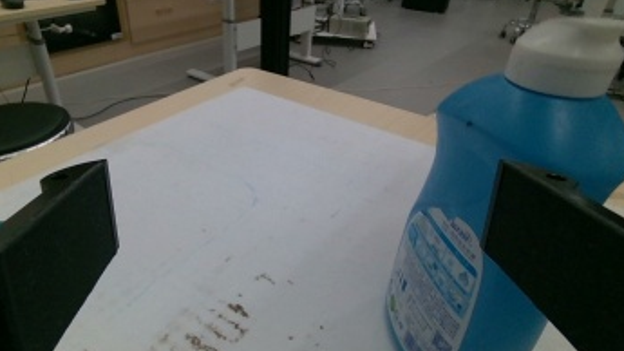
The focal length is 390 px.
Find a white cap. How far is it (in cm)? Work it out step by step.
Position in the image: (567, 58)
Edges: (567, 18), (567, 96)
Apparent size = 96 - 18 = 78 px
True size ≈ 2.8 cm
Distance = focal length · true size / apparent size = 390 · 2.8 / 78 = 14.0 cm
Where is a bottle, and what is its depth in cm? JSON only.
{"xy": [534, 114], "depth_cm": 14.3}
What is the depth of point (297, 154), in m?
0.450
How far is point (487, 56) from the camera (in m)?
2.428
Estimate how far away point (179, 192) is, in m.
0.381
